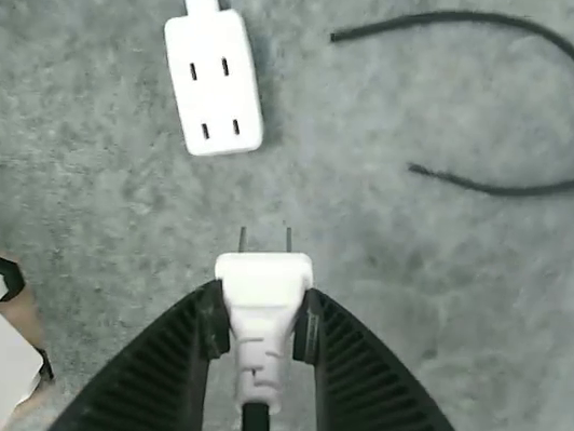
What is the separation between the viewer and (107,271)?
0.793 ft

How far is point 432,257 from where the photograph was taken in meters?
0.249

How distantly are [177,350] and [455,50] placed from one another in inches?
6.71

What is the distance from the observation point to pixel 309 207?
23.4 centimetres

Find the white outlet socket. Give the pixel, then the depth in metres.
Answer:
(213, 72), 0.190 metres

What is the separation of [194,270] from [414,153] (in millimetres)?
120

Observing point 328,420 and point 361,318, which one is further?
point 361,318

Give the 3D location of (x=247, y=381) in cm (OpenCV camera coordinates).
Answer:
(-1.0, 4.1, 12.1)

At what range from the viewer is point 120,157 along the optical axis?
0.718 feet

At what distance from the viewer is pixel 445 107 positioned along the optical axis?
0.716 feet

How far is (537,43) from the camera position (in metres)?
0.210

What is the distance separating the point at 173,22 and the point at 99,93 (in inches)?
1.88

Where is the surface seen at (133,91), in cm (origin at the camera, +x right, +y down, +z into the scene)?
(-6.5, -5.2, 20.7)

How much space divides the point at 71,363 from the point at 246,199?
0.438 ft

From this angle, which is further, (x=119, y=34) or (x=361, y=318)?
(x=361, y=318)

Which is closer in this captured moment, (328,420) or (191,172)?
(328,420)

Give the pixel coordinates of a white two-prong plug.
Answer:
(261, 269)

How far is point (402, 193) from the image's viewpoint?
234 millimetres

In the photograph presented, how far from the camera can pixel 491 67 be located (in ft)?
0.696
